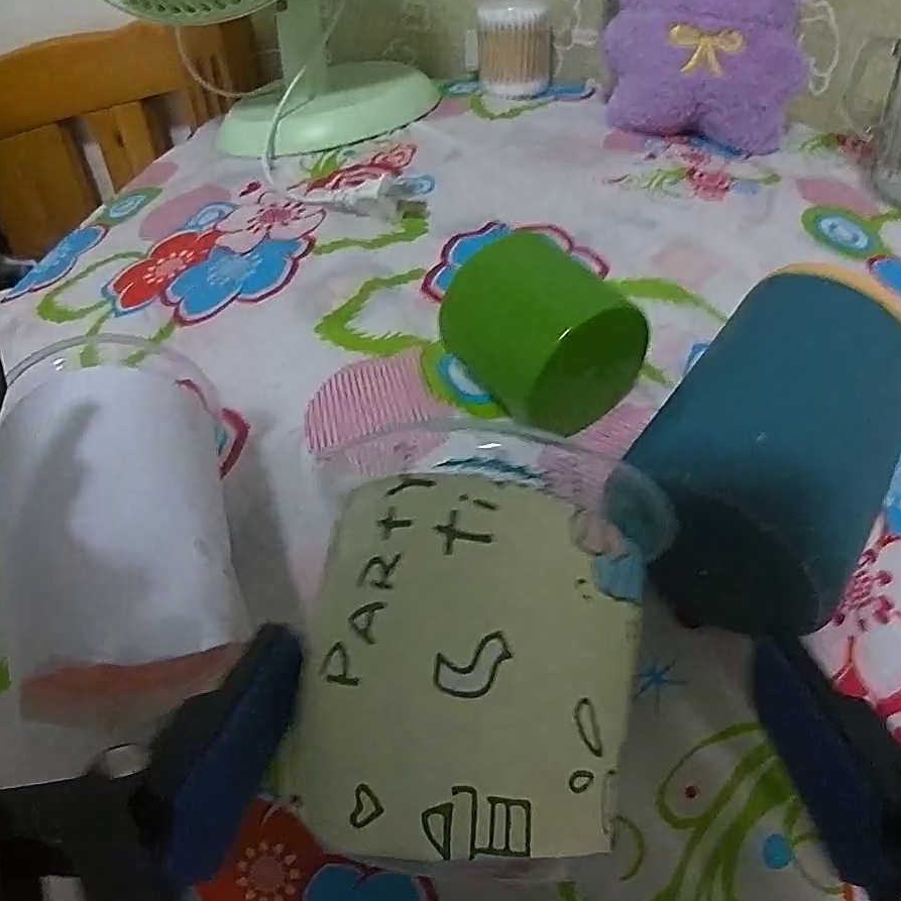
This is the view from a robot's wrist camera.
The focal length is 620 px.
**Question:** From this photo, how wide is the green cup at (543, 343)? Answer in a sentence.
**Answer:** My estimate is 6.7 cm.

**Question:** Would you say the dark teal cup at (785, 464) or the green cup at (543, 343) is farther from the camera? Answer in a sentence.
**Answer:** That's the green cup.

